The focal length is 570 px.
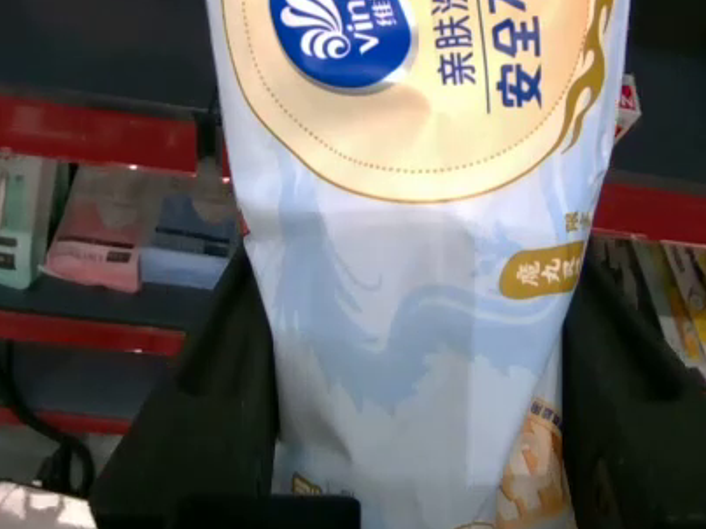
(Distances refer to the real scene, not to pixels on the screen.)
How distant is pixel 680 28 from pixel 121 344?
0.717 m

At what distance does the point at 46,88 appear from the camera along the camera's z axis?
1.204ft

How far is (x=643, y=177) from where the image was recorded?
39.8 centimetres

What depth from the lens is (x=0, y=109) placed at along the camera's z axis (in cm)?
36.9

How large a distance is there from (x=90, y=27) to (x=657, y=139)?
0.417 m

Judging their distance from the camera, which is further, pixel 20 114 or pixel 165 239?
pixel 165 239

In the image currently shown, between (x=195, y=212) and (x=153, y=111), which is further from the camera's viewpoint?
(x=195, y=212)

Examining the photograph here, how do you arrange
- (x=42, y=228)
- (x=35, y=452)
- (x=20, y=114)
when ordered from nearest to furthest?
(x=20, y=114) → (x=42, y=228) → (x=35, y=452)

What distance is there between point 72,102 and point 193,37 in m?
0.096

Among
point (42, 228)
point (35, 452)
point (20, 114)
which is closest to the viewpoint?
point (20, 114)

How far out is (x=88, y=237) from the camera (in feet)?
2.447

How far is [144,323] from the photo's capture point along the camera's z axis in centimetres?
74.8

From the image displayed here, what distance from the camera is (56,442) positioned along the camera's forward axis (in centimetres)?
108.2

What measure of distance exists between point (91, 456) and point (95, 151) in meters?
0.886

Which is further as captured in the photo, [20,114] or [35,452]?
[35,452]

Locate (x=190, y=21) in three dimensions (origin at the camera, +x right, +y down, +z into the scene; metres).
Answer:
(-0.119, -0.177, 0.414)

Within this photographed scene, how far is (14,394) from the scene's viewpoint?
1.027 metres

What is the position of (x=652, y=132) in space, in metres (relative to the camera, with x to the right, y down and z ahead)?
(0.223, -0.098, 0.420)

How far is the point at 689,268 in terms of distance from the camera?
2.778ft

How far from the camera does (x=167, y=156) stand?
38.7cm

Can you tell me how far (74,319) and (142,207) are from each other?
0.168 metres

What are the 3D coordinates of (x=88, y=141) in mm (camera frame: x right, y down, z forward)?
(-177, -82, 382)

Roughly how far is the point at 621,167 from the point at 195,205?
0.558m
